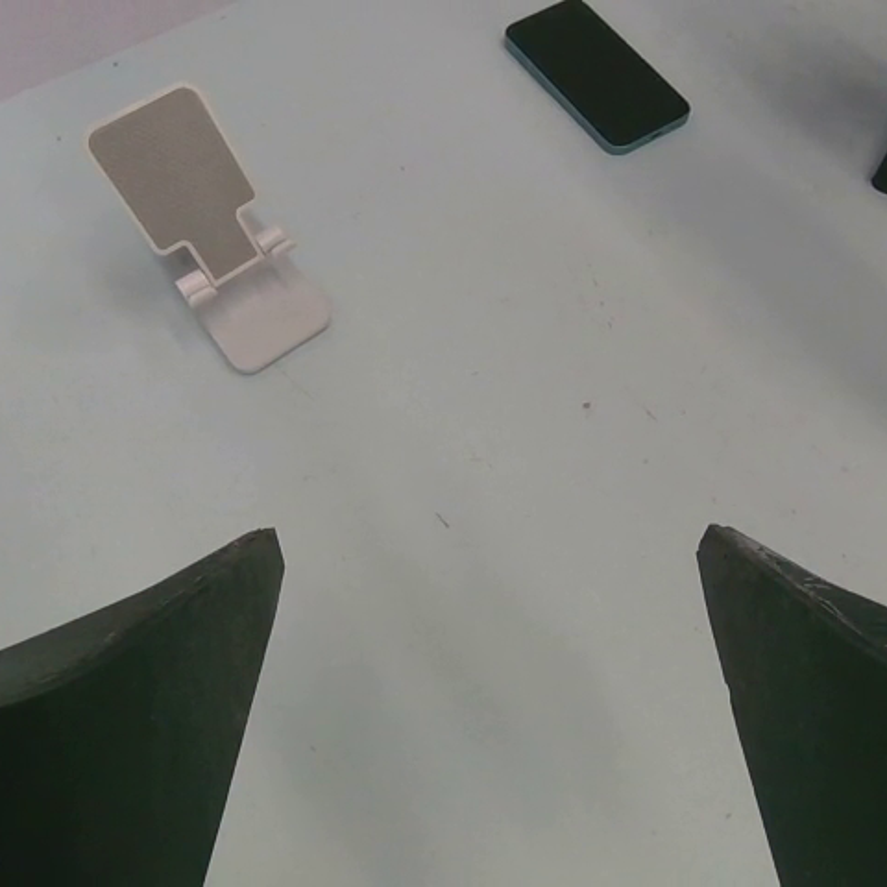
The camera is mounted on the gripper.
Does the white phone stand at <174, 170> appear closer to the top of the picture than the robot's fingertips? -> yes
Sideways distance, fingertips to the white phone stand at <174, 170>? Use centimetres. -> 16.5 centimetres to the left
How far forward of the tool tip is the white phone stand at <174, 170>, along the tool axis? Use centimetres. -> 26.5 centimetres
